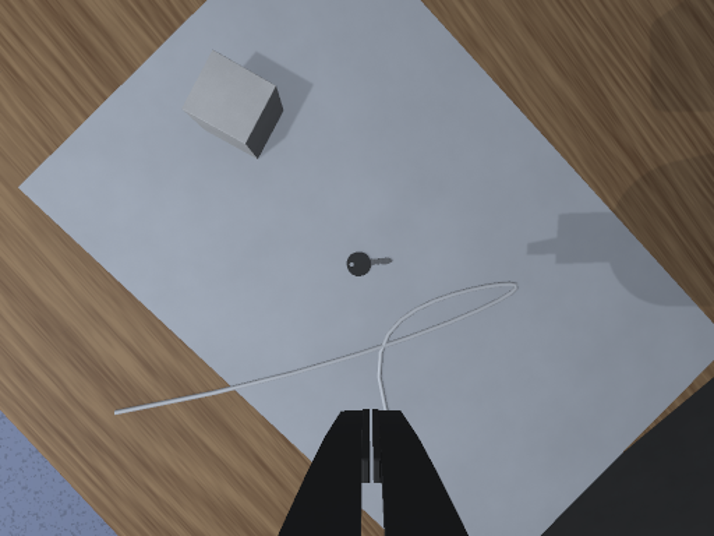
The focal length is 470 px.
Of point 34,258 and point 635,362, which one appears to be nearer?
point 34,258

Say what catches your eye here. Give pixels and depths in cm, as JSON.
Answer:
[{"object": "block", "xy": [234, 103], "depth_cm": 33.7}, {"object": "key", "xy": [363, 263], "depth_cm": 41.5}]

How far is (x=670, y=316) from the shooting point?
0.44m

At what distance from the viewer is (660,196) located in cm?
43.6

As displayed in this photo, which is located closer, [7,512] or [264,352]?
[264,352]

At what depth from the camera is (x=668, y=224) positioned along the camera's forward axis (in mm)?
439

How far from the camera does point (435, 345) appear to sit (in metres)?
0.43

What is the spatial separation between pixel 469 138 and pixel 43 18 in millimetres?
373

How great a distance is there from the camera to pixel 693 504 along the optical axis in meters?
0.59

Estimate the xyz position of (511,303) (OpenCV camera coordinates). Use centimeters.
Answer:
(14.2, 3.3, 43.0)

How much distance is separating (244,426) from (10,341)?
0.21 m

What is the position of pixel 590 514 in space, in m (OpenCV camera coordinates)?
(0.339, 0.357, 0.676)

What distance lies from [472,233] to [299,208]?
15.8 centimetres

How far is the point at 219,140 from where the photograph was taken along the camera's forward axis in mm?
402

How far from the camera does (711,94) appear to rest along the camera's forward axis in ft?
1.42

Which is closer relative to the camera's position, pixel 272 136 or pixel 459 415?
pixel 272 136

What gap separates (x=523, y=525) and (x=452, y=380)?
6.28 inches

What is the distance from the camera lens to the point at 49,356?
1.327 feet
